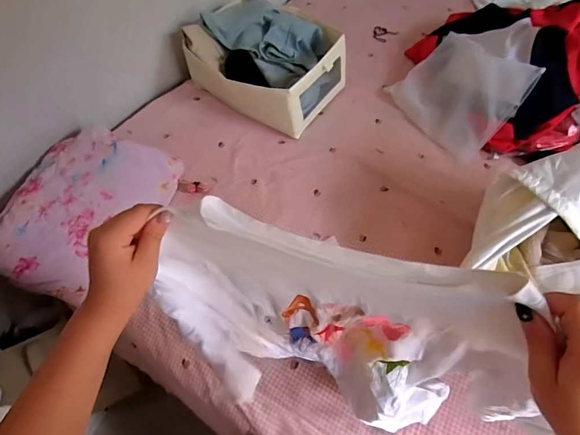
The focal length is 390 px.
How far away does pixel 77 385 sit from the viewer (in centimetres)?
32.1

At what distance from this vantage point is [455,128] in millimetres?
1040

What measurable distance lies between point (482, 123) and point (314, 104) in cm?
43.8

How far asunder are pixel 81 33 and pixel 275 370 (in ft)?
3.010

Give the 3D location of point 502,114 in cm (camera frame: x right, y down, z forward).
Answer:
(53.6, -26.0, 98.5)

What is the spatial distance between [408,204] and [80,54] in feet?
2.941

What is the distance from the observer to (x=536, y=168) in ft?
2.183

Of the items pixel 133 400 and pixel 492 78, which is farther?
pixel 133 400

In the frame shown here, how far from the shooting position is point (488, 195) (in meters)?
0.712

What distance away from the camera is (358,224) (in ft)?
3.029

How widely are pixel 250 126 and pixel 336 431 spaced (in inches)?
31.20

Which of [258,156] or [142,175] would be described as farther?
[258,156]

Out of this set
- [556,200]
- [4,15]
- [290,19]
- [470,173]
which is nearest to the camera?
[556,200]

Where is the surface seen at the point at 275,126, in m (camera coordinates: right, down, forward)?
(-0.038, -0.247, 1.061)

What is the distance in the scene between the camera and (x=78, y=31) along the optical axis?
95.7 cm

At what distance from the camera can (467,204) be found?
94.6 centimetres

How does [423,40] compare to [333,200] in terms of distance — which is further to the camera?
[423,40]

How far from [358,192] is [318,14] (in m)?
0.865

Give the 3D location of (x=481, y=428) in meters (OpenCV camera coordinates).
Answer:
(0.338, 0.374, 0.688)

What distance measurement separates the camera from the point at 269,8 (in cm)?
114.5

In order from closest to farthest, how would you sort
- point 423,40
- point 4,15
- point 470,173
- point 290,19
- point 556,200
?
1. point 556,200
2. point 4,15
3. point 470,173
4. point 290,19
5. point 423,40

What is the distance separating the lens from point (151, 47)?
116.9 centimetres

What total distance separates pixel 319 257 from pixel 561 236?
64.4 cm
